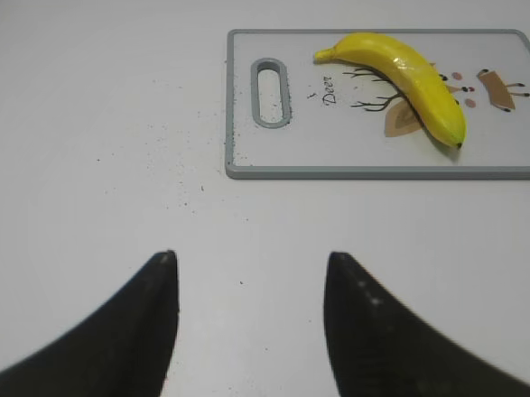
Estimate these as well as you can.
Distance and direction, both horizontal and vertical, from the gripper's aim to the banana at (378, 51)?
Answer: Go 0.140 m right and 0.022 m up.
What's the depth of the board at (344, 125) in this frame?
Answer: 0.447 m, roughly.
Relative to the gripper, how far over to the left or right is the board?
Answer: Maybe 0.098 m right.
How much more must the gripper move forward for its fingers to be level with the banana?
Answer: The banana is 0.389 m ahead.
